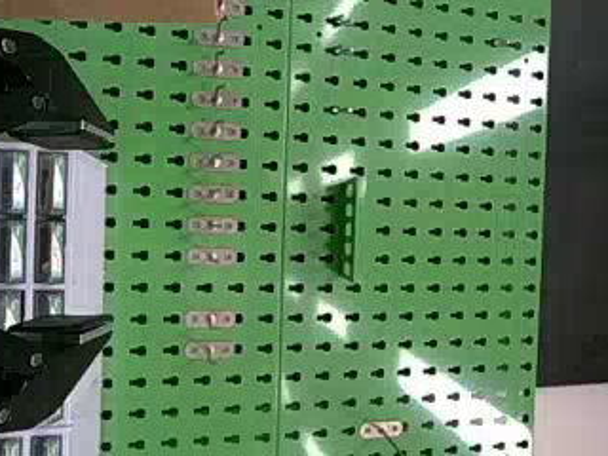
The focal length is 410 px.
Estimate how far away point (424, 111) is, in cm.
79.7
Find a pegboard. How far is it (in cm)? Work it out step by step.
Pixel: (380, 287)
Opposite edges: (109, 228), (540, 228)
Size in pixels = 540 - 109 = 431 px
Actual size ≈ 84.0 cm
Depth = focal length * actual size / size in pixels = 410 * 84.0 / 431 = 79.9 cm
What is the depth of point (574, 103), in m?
0.946
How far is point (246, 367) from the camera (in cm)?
74.2
